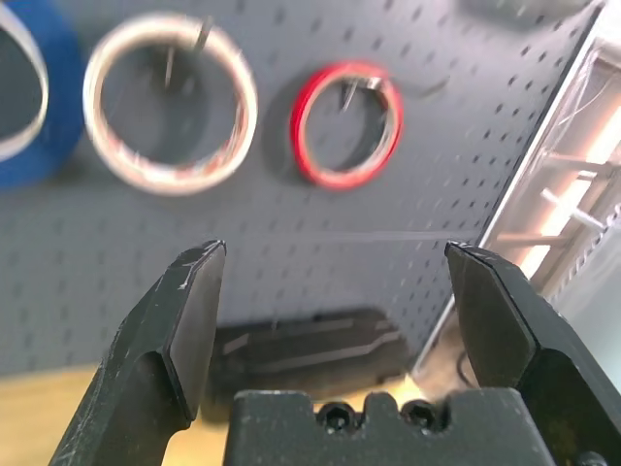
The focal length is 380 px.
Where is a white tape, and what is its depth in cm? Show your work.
Position in the image: (94, 101)
Opposite edges: (83, 103), (257, 103)
Apparent size = 257 − 83 = 174 px
Actual size ≈ 8.9 cm
Depth = focal length × actual size ÷ apparent size = 380 × 8.9 ÷ 174 = 19.4 cm
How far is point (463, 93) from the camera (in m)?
0.320
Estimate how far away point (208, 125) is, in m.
0.250
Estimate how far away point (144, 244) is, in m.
0.275
